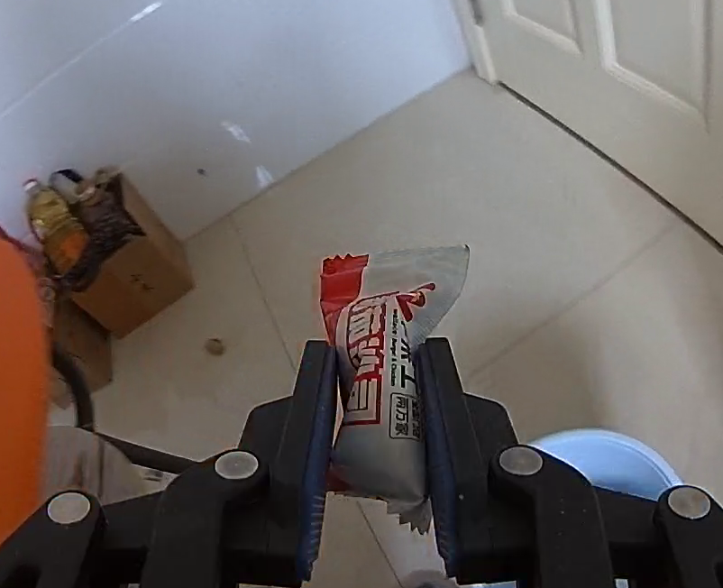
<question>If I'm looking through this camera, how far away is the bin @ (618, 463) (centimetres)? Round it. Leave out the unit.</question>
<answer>60</answer>
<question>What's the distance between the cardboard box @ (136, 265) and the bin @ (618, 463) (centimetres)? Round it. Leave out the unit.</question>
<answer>107</answer>
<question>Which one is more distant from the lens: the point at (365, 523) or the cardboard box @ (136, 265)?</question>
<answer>cardboard box @ (136, 265)</answer>
